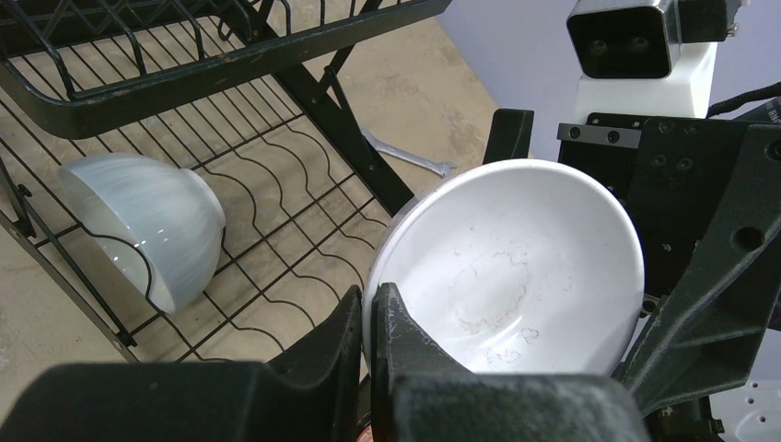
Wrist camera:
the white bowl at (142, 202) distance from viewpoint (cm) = 23.0
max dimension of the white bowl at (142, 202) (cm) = 10.2
